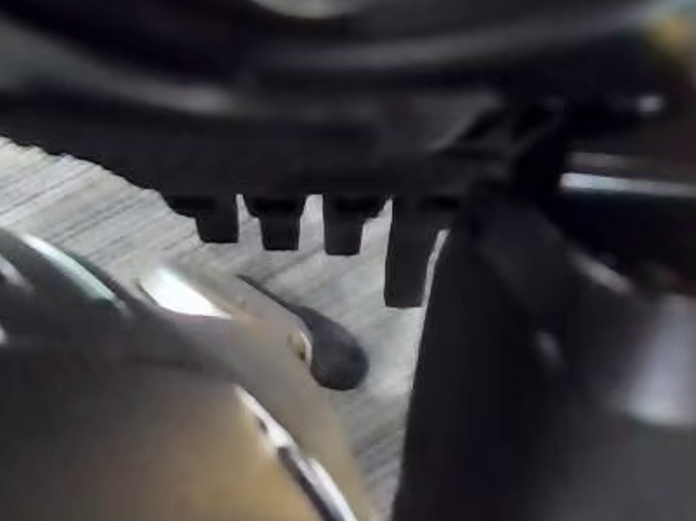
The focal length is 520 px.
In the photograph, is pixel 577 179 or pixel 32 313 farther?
pixel 32 313

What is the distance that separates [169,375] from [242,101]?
3.2 cm

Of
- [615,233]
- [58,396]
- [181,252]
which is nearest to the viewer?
[615,233]

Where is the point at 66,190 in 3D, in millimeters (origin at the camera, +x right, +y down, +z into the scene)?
(-315, -78, 560)

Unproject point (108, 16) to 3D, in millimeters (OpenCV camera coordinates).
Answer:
(-21, -22, 45)

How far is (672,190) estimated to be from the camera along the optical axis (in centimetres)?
4.7

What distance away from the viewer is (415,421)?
0.209 feet

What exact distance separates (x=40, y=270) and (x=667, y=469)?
96 mm

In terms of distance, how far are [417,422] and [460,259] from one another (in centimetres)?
2.2

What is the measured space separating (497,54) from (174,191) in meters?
0.057

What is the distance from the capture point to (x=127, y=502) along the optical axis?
0.062 meters

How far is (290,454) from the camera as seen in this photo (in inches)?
2.77

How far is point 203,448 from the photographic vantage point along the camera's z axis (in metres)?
0.055

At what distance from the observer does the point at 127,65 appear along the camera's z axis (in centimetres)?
4.9

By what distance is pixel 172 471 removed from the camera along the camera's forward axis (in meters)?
0.049

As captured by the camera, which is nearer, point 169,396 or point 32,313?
point 169,396

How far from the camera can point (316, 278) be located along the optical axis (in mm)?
615

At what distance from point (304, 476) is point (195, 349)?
2.3 cm

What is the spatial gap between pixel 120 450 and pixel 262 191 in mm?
43

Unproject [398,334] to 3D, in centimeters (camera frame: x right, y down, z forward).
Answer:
(6.1, 9.2, 64.5)

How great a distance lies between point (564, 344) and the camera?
43 millimetres

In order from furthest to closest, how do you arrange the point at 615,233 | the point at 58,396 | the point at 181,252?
1. the point at 181,252
2. the point at 58,396
3. the point at 615,233

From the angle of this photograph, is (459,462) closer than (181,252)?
Yes
